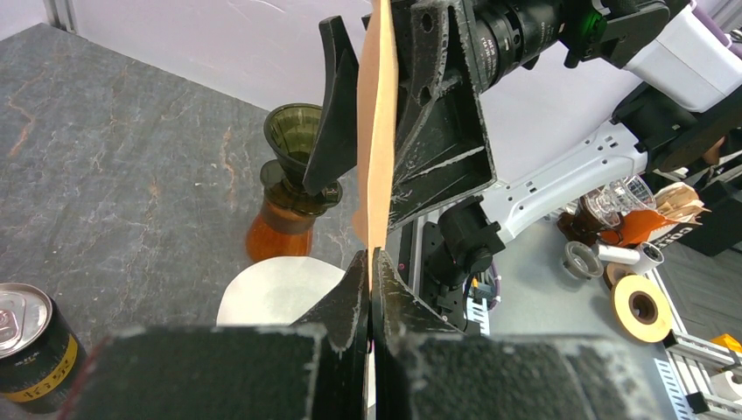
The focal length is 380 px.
Check whether the black can at pixel [42, 352] sits less than 0.2 m away from the jaw tips.
no

